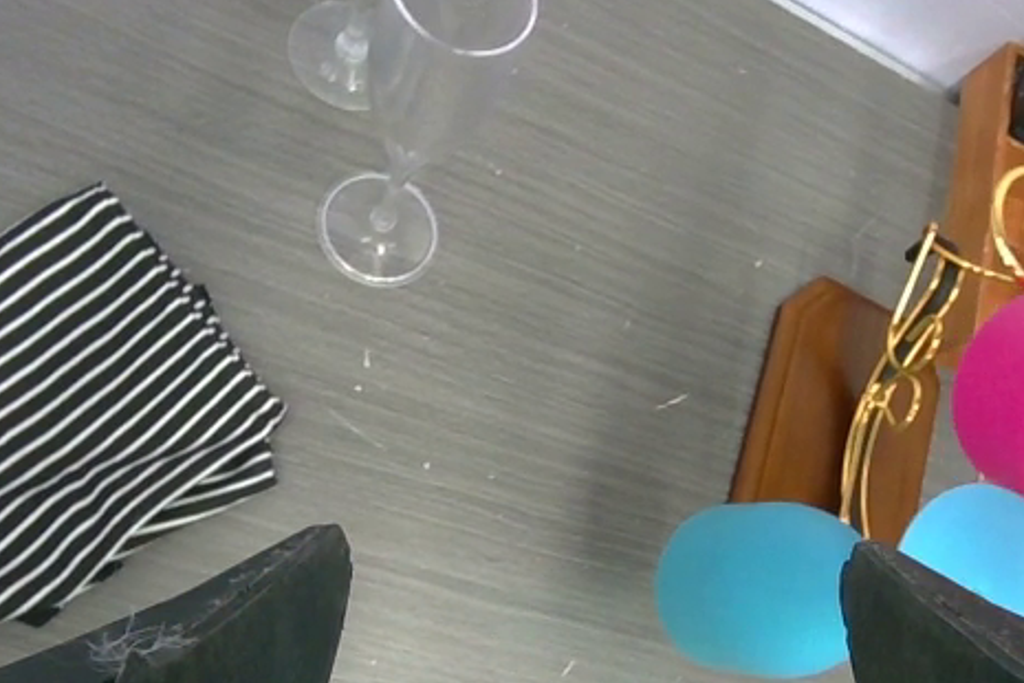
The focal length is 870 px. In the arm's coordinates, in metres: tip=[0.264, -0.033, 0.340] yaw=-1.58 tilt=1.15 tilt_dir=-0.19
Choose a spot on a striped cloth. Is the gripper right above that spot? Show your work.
Striped cloth: pixel (84, 410)
Going straight down, the gripper lands at: (360, 614)
Offset right in the image ≈ -0.136 m
Offset up in the image ≈ 0.089 m
Image right, in the arm's axes = (cos(yaw), sin(yaw)) = (cos(-1.58), sin(-1.58)) = (-0.009, -1.000)
Image up, in the arm's axes = (-sin(yaw), cos(yaw)) = (1.000, -0.009)
Move = offset right · image right + offset up · image up = -0.136 · (-0.009, -1.000) + 0.089 · (1.000, -0.009) = (0.090, 0.135) m
Goal = tip + move = (0.264, -0.033) + (0.090, 0.135) = (0.354, 0.102) m
Length of the move = √(0.090² + 0.135²) = 0.162 m
Lined up (within 0.02 m)? 0.162 ≥ 0.02, so no
